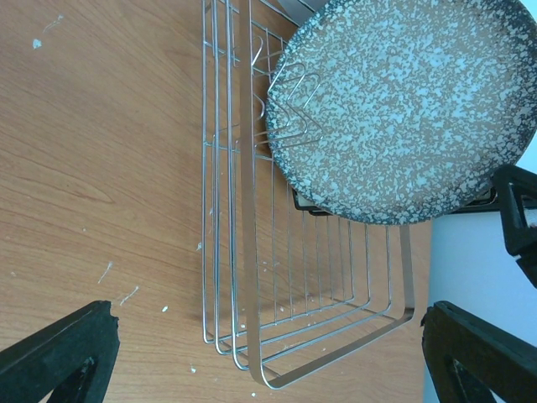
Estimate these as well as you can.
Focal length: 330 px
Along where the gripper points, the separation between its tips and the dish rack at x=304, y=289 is 298 mm.
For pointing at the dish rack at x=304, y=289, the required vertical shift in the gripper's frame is down.
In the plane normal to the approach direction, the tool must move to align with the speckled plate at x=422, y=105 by 160 mm to the right and 21 mm up.
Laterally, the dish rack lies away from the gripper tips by 50 mm to the right.
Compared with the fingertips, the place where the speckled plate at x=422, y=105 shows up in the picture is higher.
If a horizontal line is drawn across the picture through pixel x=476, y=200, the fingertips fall below it.
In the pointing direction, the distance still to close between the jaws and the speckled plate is 284 mm.
